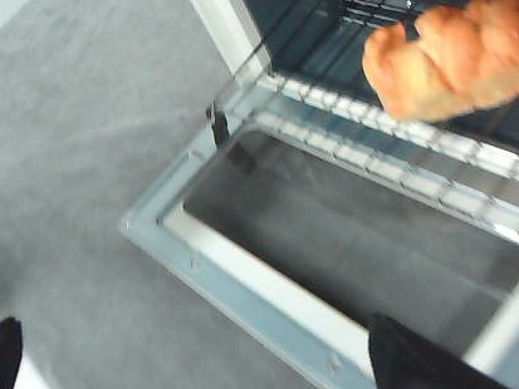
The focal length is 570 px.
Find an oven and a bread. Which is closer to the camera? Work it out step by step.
Oven: at (314, 212), depth ≈ 41.9 cm
Bread: at (490, 52), depth ≈ 28.4 cm
Depths: 28.4 < 41.9
Answer: bread
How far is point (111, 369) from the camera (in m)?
0.42
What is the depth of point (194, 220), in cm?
46.2
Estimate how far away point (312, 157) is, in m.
0.45
